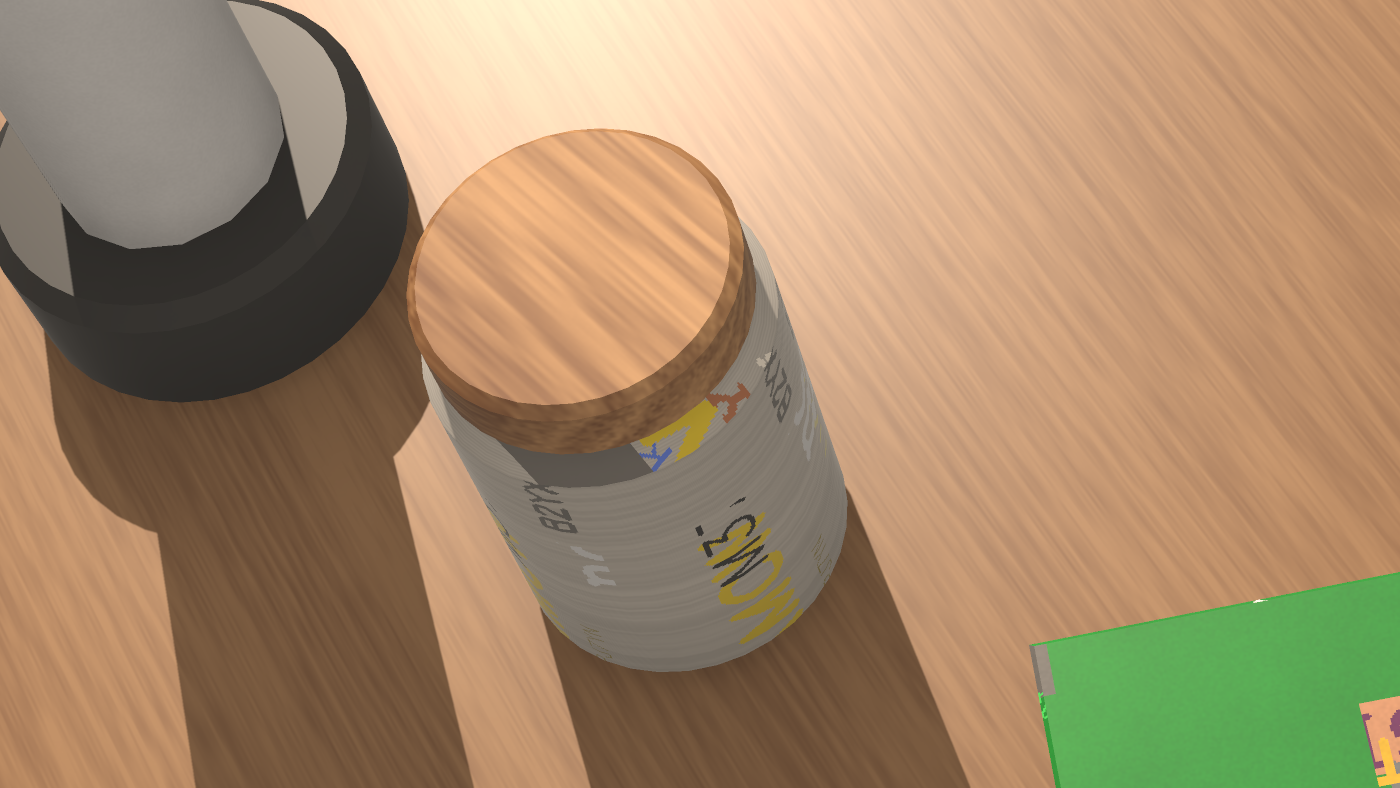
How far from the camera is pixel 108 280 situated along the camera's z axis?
2.156 ft

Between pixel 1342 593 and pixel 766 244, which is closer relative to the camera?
pixel 1342 593

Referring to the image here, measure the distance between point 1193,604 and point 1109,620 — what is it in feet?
0.051

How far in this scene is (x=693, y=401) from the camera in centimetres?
55.4

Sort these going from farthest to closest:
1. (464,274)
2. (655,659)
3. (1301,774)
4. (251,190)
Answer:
(251,190), (655,659), (464,274), (1301,774)

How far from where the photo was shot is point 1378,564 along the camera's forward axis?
23.95 inches

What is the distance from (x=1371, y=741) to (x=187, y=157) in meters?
0.262

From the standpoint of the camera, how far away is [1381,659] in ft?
1.669

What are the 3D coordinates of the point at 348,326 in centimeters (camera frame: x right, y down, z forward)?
(-7.2, -1.4, 67.7)

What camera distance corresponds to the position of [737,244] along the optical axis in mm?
556

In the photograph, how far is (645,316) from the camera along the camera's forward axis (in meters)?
0.551

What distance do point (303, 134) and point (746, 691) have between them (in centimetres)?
14.6

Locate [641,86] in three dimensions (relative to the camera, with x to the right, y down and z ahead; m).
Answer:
(-0.012, -0.065, 0.699)

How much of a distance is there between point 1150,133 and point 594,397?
171mm

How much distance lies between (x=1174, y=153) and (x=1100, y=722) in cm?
18.3

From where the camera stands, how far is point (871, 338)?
0.656 meters

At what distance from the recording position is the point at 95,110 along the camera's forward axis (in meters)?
0.619

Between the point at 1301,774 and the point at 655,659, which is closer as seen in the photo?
the point at 1301,774

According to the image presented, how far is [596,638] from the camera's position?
2.020 ft

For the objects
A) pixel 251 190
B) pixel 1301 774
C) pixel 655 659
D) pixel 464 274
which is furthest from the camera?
pixel 251 190

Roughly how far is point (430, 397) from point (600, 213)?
4.5 cm

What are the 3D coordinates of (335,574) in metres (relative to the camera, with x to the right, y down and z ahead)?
(-0.072, 0.036, 0.653)

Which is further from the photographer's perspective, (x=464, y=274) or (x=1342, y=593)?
(x=464, y=274)
